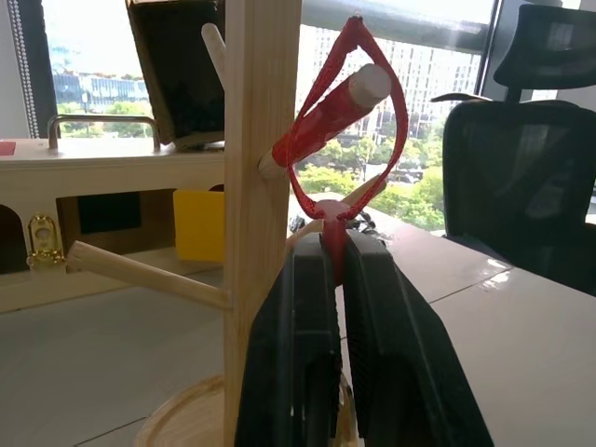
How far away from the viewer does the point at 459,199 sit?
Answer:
95.0 cm
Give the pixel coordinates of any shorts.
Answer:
not in frame
